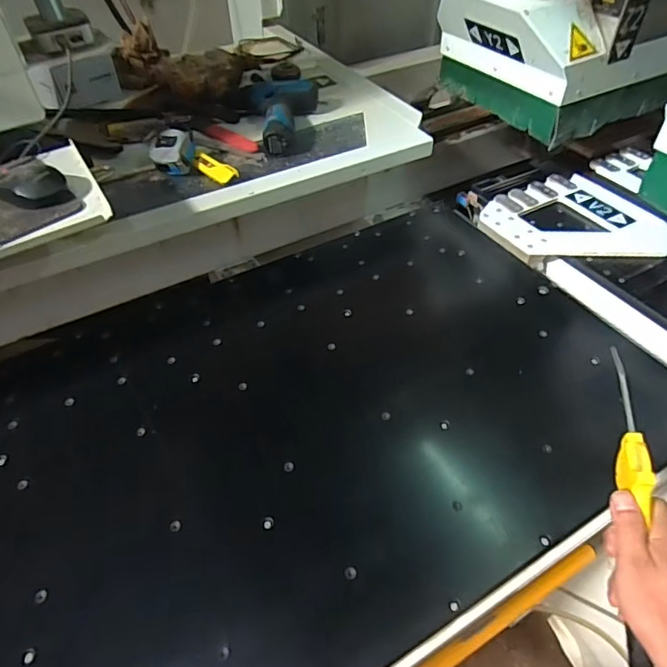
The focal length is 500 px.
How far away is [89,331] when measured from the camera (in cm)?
74.1

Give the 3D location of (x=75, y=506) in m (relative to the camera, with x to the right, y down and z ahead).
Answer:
(-0.291, 0.195, 0.566)

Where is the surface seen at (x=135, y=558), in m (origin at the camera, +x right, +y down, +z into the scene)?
(-0.210, 0.238, 0.532)

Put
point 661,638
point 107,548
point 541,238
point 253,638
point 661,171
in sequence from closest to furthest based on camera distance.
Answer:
point 661,638 < point 253,638 < point 107,548 < point 661,171 < point 541,238

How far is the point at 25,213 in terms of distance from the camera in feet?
1.845

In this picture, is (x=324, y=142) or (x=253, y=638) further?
(x=324, y=142)

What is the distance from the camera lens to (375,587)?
1.686 feet

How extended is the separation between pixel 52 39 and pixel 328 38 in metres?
1.161

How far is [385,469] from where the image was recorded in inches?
23.61

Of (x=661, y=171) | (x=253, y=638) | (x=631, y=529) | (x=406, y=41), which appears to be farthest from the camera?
(x=406, y=41)

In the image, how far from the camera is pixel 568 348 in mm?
720

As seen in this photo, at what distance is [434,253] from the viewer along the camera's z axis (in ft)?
2.890

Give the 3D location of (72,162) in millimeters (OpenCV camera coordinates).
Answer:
(-328, -215, 632)

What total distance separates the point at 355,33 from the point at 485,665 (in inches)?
74.60

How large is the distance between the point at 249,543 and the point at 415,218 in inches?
25.39

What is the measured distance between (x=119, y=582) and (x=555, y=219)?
2.930ft

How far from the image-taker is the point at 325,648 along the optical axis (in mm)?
477

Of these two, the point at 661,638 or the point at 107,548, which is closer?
the point at 661,638

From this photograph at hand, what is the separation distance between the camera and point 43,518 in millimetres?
558

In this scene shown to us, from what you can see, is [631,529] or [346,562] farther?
[346,562]

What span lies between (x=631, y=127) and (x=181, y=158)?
0.916 m

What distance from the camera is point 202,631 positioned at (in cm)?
48.4

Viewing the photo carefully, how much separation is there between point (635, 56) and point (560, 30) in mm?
192
